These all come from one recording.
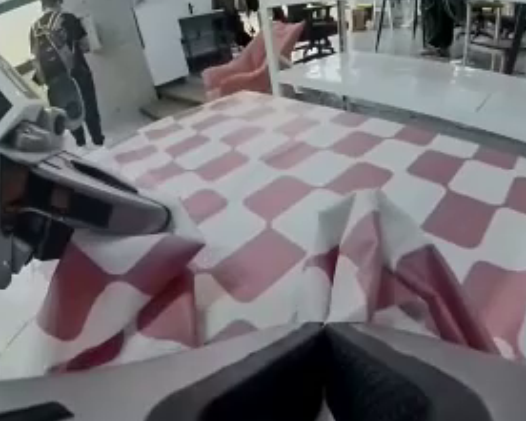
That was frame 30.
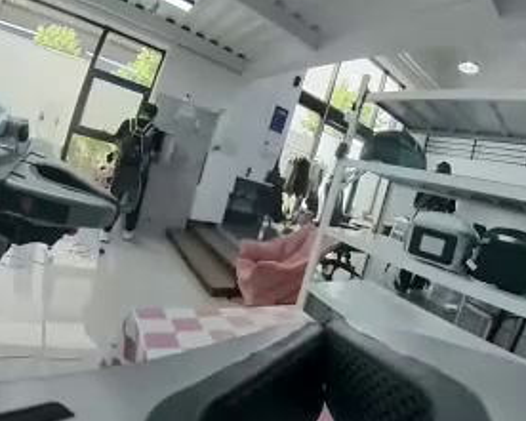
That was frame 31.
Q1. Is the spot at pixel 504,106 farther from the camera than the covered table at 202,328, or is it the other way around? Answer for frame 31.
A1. The spot at pixel 504,106.

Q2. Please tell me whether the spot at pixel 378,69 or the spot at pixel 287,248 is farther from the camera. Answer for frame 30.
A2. The spot at pixel 378,69.

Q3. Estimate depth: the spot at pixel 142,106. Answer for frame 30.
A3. 3606 millimeters.

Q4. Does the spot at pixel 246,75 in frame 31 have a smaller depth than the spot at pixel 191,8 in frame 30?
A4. Nope.

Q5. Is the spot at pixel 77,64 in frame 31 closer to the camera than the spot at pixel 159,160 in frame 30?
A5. Nope.

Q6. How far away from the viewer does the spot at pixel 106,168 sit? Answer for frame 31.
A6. 3940 millimeters.

